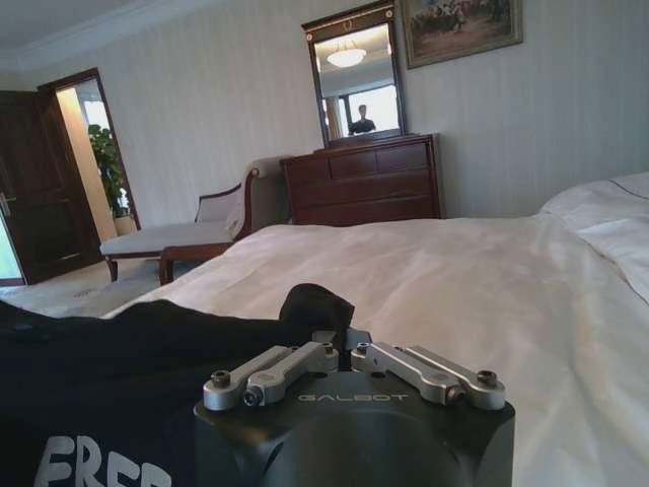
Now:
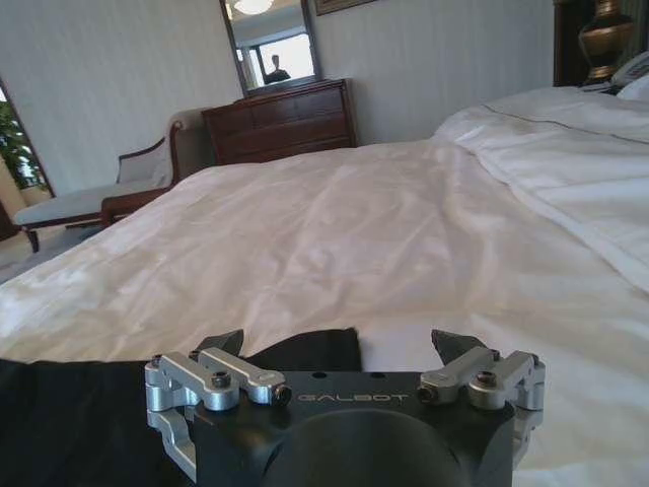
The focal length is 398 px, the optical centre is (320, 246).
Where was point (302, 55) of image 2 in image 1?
[390, 106]
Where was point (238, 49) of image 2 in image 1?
[324, 99]
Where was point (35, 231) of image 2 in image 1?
[116, 261]
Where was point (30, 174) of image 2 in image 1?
[126, 204]
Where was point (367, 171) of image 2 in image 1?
[455, 271]
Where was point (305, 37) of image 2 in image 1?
[393, 88]
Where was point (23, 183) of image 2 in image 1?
[119, 212]
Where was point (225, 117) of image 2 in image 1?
[303, 166]
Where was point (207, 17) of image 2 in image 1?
[297, 69]
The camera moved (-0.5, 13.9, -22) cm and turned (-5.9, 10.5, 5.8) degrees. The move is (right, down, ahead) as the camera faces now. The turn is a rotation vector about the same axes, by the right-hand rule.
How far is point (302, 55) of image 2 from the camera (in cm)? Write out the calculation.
Match in image 1: (390, 106)
Lens distortion: small
Corrected for the turn = (390, 106) rotated by (5.9, -10.5, -5.8) degrees = (301, 57)
Shift in y = 57 - 55 = 2 px, too small to triangulate
Depth ≈ 325.8 cm
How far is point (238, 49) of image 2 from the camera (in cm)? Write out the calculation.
Match in image 1: (324, 99)
Lens distortion: small
Corrected for the turn = (324, 99) rotated by (5.9, -10.5, -5.8) degrees = (231, 51)
Shift in x = 231 - 238 = -7 px, too small to triangulate
Depth ≈ 330.6 cm
